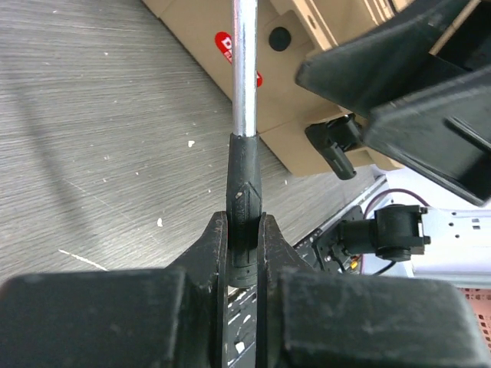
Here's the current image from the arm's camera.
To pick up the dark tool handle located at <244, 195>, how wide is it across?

1.6 cm

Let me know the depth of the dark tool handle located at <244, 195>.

13.1 cm

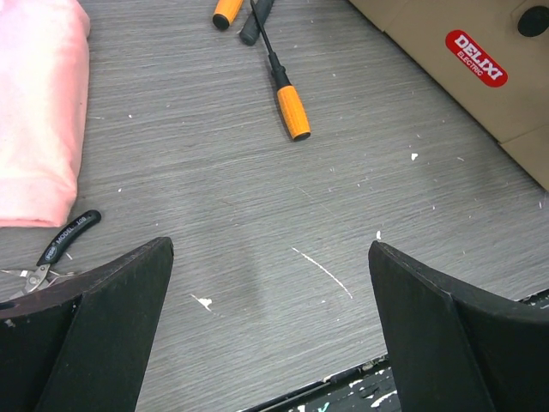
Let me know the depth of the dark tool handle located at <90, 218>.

28.1 cm

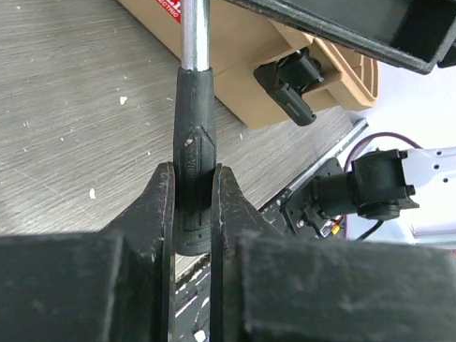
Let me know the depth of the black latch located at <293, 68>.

36.1 cm

